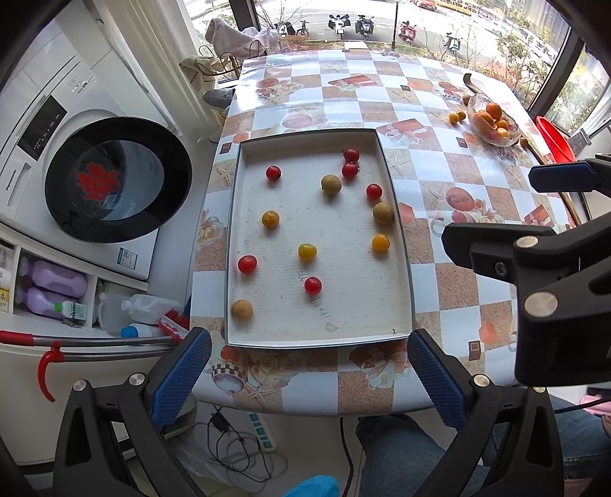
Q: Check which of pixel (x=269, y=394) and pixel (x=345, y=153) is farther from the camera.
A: pixel (x=345, y=153)
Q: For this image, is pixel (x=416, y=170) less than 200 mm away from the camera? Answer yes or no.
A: No
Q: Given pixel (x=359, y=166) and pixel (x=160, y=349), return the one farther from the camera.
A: pixel (x=160, y=349)
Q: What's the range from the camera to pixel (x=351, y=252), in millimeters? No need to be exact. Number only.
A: 289
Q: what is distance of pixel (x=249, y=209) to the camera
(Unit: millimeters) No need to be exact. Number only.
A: 322
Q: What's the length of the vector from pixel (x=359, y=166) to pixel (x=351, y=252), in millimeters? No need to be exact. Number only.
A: 138
